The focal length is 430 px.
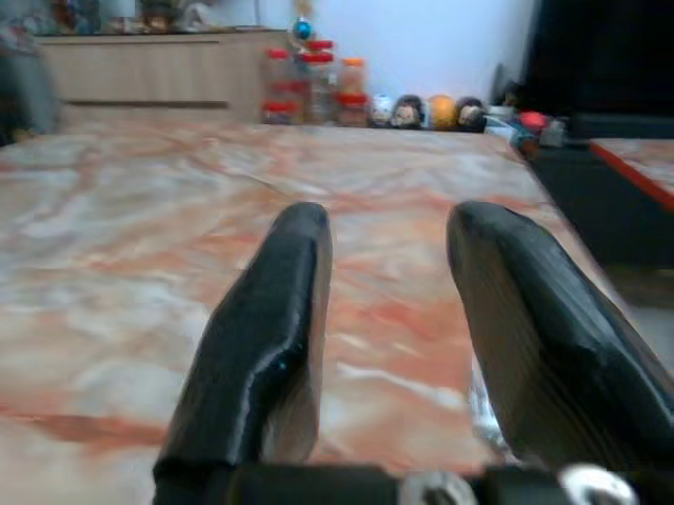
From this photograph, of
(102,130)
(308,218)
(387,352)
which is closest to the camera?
(308,218)

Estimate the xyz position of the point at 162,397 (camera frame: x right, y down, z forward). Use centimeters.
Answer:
(-9.4, 8.0, 22.9)

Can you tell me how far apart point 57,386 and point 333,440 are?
0.158m

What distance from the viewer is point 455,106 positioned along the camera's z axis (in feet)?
4.718

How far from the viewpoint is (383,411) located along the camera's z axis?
218 mm

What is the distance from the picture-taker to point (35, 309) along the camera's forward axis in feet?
0.982

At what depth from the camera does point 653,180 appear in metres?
0.536

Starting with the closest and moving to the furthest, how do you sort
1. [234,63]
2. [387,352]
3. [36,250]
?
[387,352]
[36,250]
[234,63]

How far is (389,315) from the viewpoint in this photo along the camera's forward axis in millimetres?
291

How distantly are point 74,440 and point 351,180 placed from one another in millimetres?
403

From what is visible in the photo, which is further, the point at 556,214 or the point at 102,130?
the point at 102,130

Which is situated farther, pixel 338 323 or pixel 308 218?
pixel 338 323

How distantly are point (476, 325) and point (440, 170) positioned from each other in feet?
1.675

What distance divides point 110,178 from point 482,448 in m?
0.538

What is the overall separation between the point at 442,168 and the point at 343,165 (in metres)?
0.134

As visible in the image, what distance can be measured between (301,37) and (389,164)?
1.065 metres

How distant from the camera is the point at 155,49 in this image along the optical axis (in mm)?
1063

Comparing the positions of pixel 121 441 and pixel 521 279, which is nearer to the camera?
pixel 521 279

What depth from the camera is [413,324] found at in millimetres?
281

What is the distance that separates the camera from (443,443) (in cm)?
20.2

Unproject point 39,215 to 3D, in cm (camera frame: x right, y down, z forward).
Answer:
(-31.3, -3.5, 44.7)

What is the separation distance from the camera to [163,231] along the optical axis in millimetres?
409

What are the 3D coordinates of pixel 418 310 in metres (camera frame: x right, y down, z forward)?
(0.057, 0.043, 0.295)
